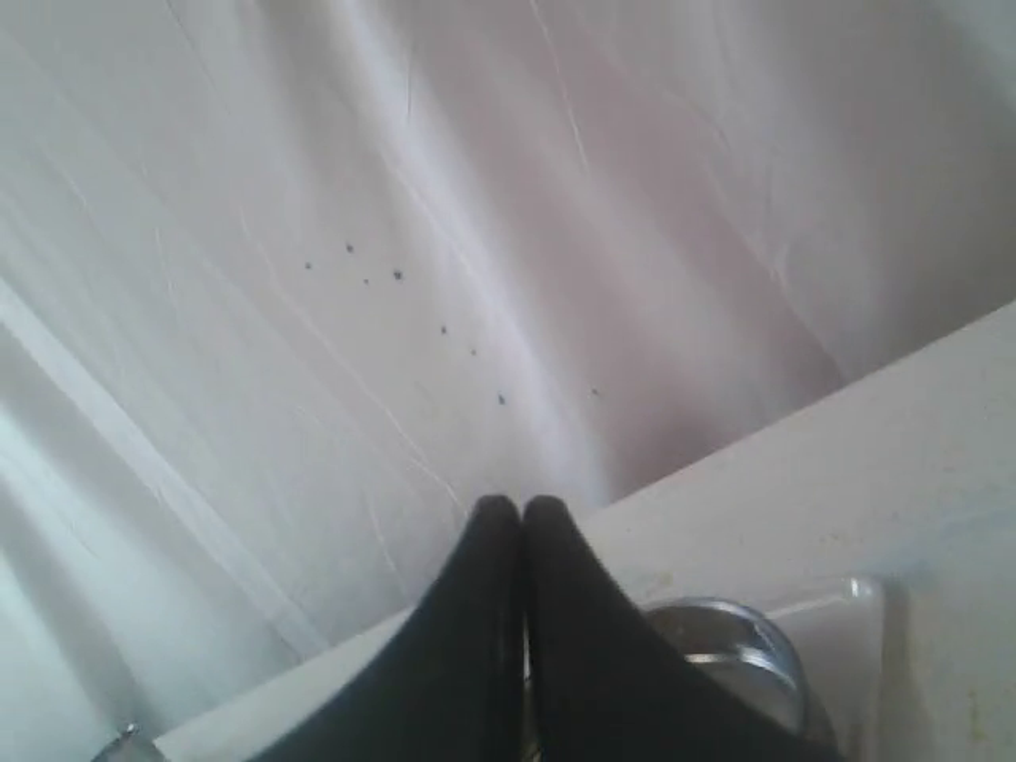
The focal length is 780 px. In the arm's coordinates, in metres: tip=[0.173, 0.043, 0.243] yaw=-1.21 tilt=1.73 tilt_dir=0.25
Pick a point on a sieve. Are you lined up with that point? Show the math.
Sieve: pixel (734, 640)
Going straight down, the gripper lands: below the picture
Offset right in the picture ≈ 0.004 m
Offset up in the picture ≈ 0.292 m
Picture right, in the arm's axes = (cos(yaw), sin(yaw)) = (cos(-1.21), sin(-1.21)) = (0.353, -0.936)
Picture up, in the arm's axes = (-sin(yaw), cos(yaw)) = (0.936, 0.353)
Move = offset right × picture right + offset up × picture up = 0.004 × (0.353, -0.936) + 0.292 × (0.936, 0.353) = (0.275, 0.099) m
Target = tip + move = (0.173, 0.043) + (0.275, 0.099) = (0.448, 0.142) m
Distance to move = √(0.275² + 0.099²) = 0.292 m
Lined up (within 0.02 m)? 0.292 ≥ 0.02, so no
